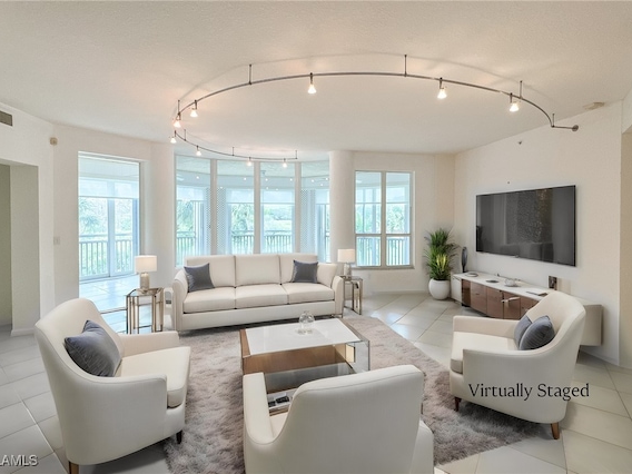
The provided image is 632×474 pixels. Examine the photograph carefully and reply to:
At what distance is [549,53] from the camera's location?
228 centimetres

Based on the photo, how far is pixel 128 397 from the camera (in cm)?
177

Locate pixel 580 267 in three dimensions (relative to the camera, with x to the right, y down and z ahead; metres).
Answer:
(3.05, 0.35, 3.58)

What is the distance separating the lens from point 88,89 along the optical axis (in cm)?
302

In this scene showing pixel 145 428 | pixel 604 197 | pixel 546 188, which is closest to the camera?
pixel 145 428

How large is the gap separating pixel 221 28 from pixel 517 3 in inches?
69.7

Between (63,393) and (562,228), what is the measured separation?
492 centimetres

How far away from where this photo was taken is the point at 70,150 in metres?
4.40

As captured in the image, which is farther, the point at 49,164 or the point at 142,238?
the point at 142,238

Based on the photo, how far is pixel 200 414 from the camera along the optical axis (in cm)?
233

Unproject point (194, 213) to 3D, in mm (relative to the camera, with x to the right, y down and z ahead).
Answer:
(-2342, -459, 5981)

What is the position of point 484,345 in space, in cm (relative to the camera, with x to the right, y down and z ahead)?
(138, 89, 254)

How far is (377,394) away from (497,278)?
4.39m

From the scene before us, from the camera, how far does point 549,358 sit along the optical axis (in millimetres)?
2040

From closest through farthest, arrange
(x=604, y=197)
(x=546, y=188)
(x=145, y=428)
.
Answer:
(x=145, y=428)
(x=604, y=197)
(x=546, y=188)

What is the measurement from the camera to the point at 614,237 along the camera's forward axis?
3187 mm

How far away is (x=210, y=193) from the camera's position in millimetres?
6085

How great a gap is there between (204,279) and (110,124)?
2419mm

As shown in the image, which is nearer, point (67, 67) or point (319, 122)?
point (67, 67)

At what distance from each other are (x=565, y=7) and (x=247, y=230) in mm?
5513

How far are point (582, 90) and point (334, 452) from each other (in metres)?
3.71

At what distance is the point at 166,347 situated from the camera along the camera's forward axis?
2641mm

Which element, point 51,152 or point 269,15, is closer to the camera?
point 269,15
